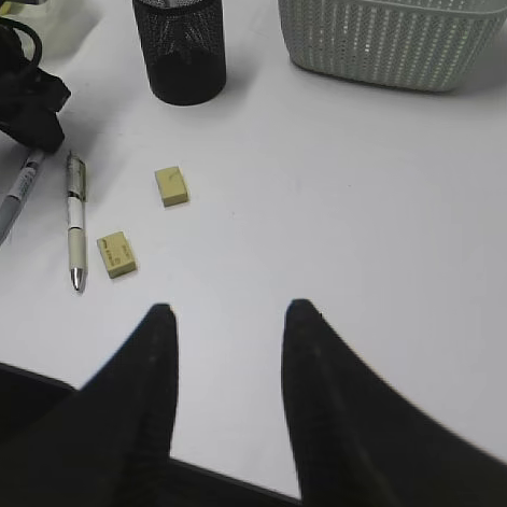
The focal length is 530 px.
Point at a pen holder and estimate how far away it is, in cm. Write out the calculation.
Location: (181, 27)
Opposite edges: (143, 51), (223, 46)
Size in pixels = √((223 − 143)² + (51 − 46)²) = 80 px
Real size ≈ 7.0 cm
Depth = focal length × real size / size in pixels = 530 × 7.0 / 80 = 46.4 cm
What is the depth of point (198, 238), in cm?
40.1
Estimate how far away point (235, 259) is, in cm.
38.8
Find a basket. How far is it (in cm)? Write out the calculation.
Location: (420, 43)
Opposite edges: (285, 43), (488, 43)
Size in pixels = 488 − 285 = 203 px
Real size ≈ 17.3 cm
Depth = focal length × real size / size in pixels = 530 × 17.3 / 203 = 45.2 cm
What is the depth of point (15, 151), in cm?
46.8
